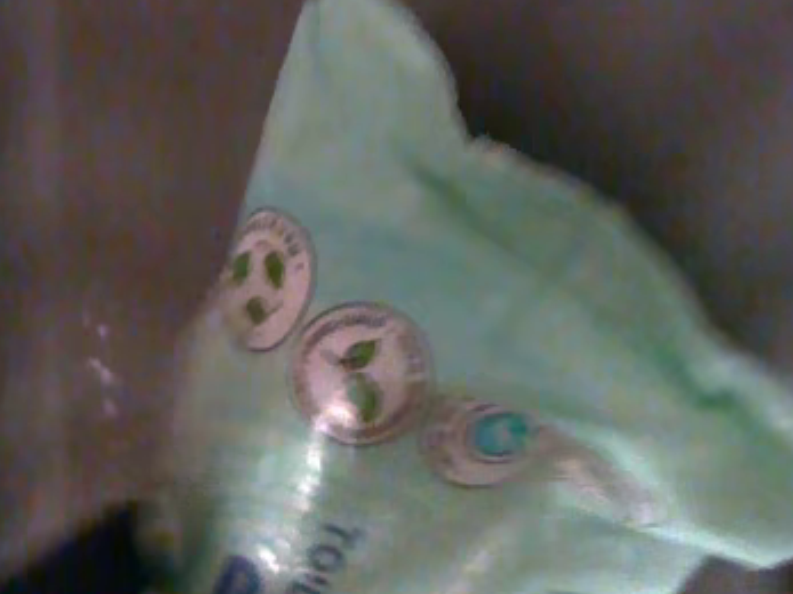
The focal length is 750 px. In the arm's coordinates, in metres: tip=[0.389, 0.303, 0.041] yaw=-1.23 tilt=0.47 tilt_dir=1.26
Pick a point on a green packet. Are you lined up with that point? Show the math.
Green packet: pixel (483, 439)
Spot straight below the gripper: (460, 535)
Offset right in the picture ≈ 0.007 m
Offset up in the picture ≈ 0.019 m
Picture right, in the arm's axes = (cos(yaw), sin(yaw)) = (cos(-1.23), sin(-1.23)) = (0.334, -0.942)
Picture up, in the arm's axes = (-sin(yaw), cos(yaw)) = (0.942, 0.334)
Move = offset right × picture right + offset up × picture up = 0.007 × (0.334, -0.942) + 0.019 × (0.942, 0.334) = (0.020, 0.000) m
New position = tip + move = (0.389, 0.303) + (0.020, 0.000) = (0.409, 0.303) m
Length of the move = √(0.020² + 0.000²) = 0.02000 m
Lined up (within 0.02 m)? 0.02000 ≥ 0.02, so no
